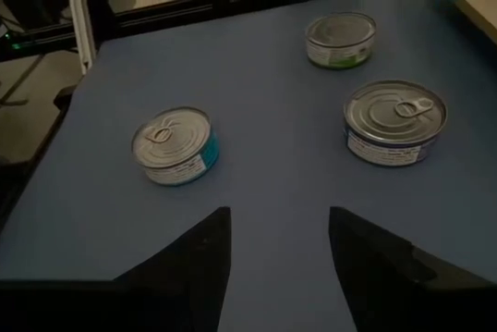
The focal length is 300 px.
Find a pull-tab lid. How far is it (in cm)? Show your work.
Pixel: (171, 138)
Edge pixels: (134, 155), (208, 119)
Size in pixels = sqrt((208 - 134)^2 + (155 - 119)^2) = 82 px
True size ≈ 8.1 cm
Distance from the camera = focal length * true size / size in pixels = 300 * 8.1 / 82 = 29.6 cm
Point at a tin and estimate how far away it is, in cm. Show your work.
Pixel: (394, 114)
Edge pixels: (345, 123), (444, 123)
Size in pixels = 444 - 345 = 99 px
True size ≈ 8.0 cm
Distance from the camera = focal length * true size / size in pixels = 300 * 8.0 / 99 = 24.2 cm
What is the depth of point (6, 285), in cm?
3.5
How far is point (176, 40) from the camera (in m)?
0.500
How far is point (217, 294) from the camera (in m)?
0.082
